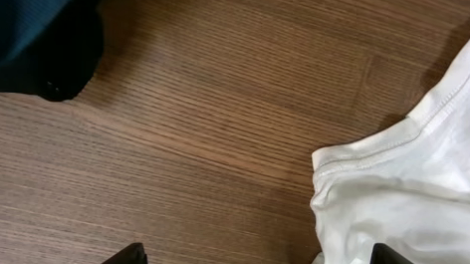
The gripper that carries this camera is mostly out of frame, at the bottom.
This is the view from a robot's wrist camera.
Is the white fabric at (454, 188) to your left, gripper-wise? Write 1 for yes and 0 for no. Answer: 0
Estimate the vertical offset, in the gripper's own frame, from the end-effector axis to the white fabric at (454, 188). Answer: 2.1 inches down
